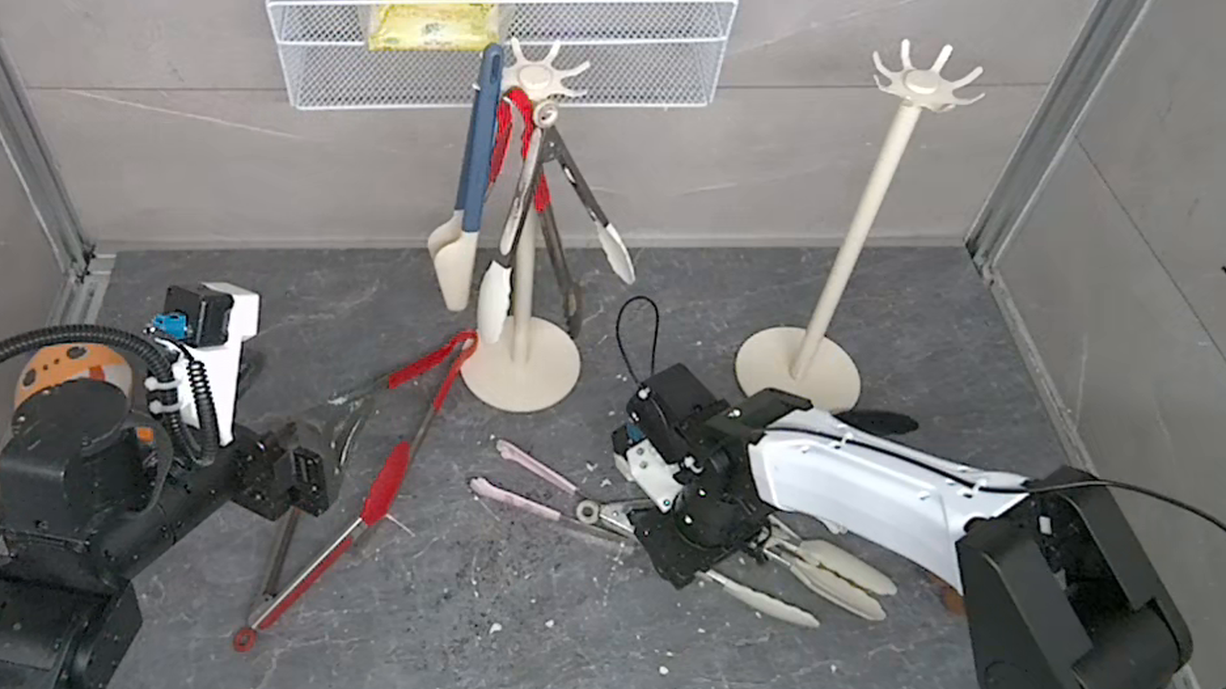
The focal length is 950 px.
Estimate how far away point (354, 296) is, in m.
1.186
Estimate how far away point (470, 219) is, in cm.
88.3
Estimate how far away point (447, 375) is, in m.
1.090
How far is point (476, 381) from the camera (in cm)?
109.6
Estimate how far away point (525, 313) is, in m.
1.037
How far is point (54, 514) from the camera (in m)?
0.467
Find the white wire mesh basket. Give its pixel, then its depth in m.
(409, 18), 0.873 m
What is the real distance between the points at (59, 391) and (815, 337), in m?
0.793
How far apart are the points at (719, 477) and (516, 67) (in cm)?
37.7
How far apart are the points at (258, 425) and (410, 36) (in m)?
0.460
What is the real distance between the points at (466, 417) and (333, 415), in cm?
49.1
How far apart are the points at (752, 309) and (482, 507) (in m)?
0.431
